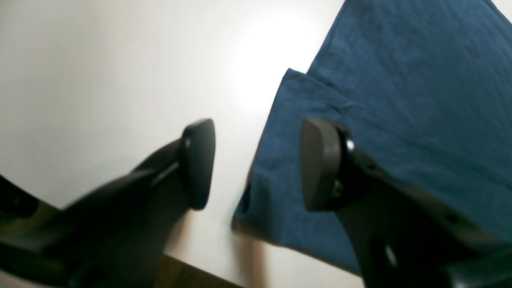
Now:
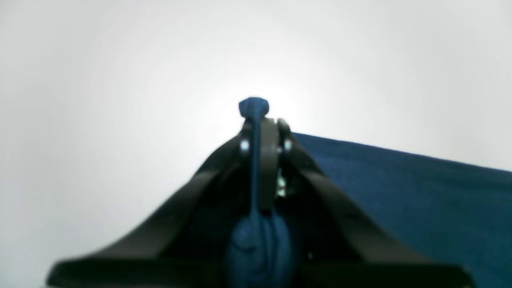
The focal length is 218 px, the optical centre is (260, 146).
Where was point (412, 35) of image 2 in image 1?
out of view
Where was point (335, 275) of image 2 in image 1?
on the gripper
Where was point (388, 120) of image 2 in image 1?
out of view
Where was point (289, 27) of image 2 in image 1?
out of view
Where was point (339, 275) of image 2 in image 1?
on the gripper
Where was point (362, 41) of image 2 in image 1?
out of view
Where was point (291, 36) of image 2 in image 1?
out of view
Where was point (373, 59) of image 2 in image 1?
out of view
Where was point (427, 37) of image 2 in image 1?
out of view
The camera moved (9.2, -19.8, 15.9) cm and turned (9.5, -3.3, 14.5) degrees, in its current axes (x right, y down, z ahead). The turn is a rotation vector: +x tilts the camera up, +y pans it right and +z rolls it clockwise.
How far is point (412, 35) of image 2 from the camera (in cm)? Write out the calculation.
In image 1: out of view, so can't triangulate
Estimated depth ≈ 17.4 cm
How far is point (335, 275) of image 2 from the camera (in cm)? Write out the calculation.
In image 1: it moves with the camera, so can't triangulate
Estimated depth ≈ 3.9 cm
